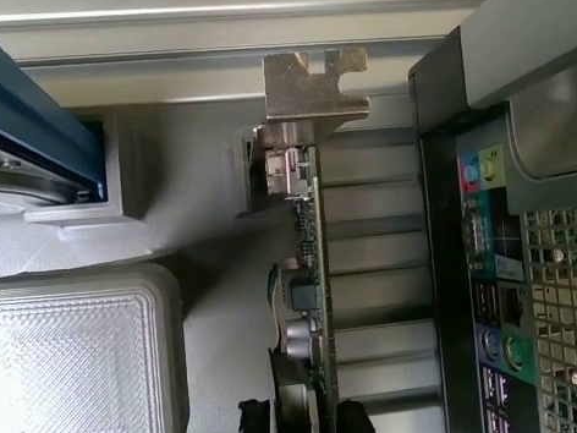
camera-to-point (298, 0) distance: 8.5 inches.
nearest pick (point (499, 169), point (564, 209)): Point (564, 209).
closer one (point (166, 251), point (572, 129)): Point (572, 129).
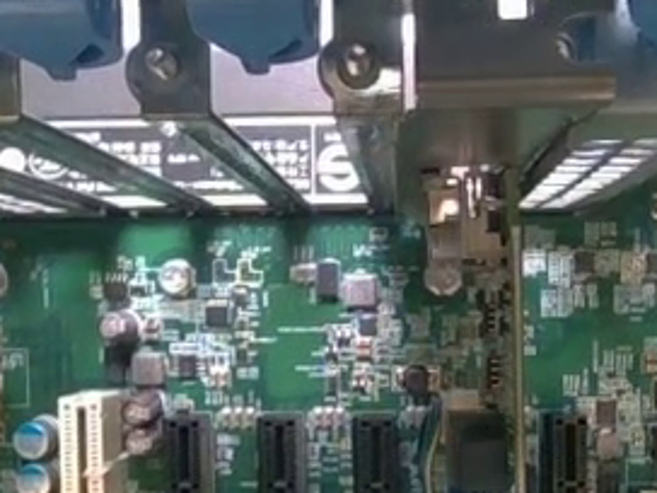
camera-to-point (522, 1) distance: 3.9 inches.
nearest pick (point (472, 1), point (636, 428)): Point (472, 1).
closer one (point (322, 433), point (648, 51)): Point (648, 51).
